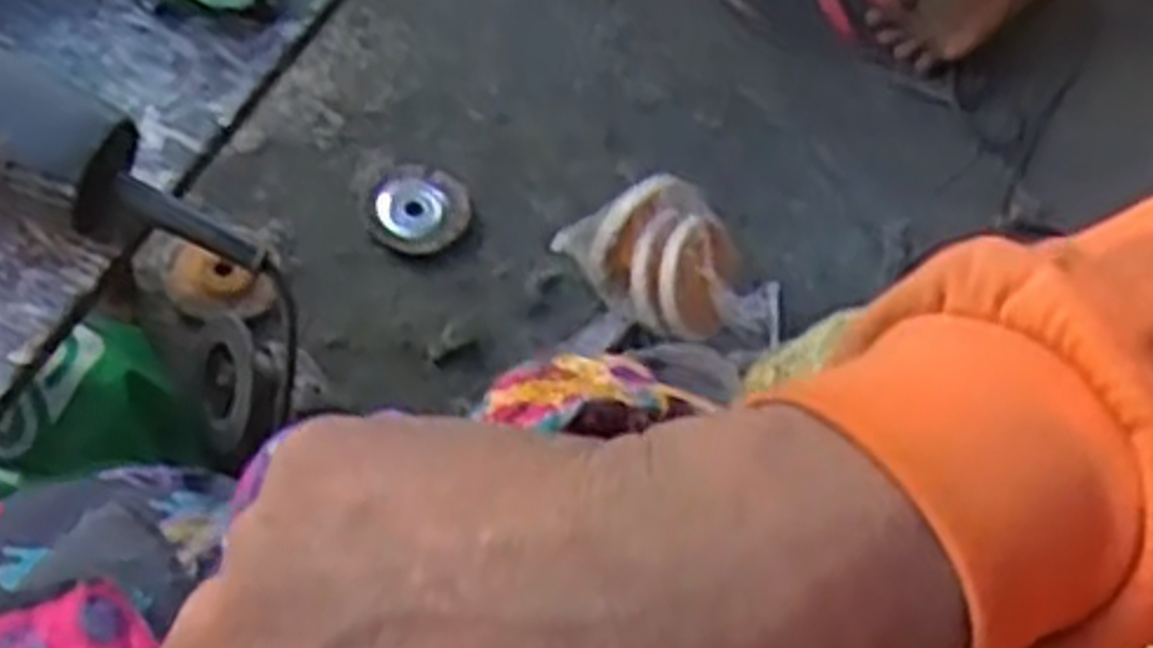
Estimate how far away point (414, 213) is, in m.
1.14
